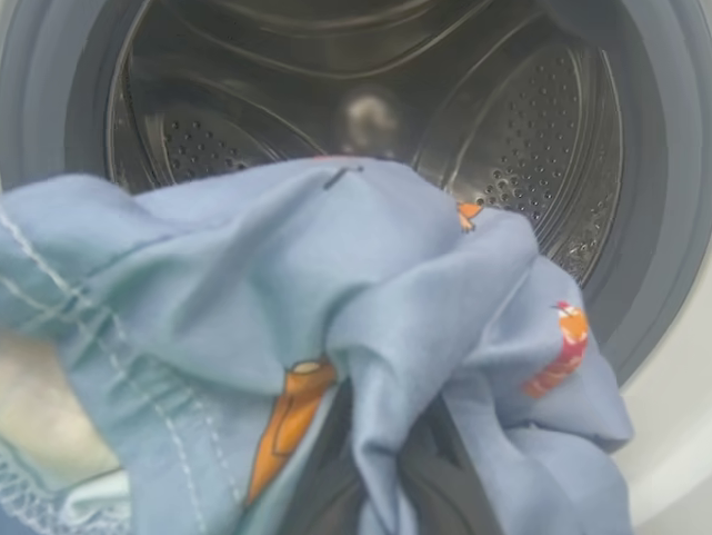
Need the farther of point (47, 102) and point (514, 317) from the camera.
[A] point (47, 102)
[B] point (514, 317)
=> A
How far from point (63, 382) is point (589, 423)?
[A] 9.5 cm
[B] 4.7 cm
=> A
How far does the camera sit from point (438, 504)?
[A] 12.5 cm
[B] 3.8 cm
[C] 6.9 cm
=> C
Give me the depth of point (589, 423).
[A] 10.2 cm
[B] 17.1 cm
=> A
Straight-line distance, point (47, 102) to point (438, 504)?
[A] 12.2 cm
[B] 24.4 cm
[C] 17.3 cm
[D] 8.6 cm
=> B
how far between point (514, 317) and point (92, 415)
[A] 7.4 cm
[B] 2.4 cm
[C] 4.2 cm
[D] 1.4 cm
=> A
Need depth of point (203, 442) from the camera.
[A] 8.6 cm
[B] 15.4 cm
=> A
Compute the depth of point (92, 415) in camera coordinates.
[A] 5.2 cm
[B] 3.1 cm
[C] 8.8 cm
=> C
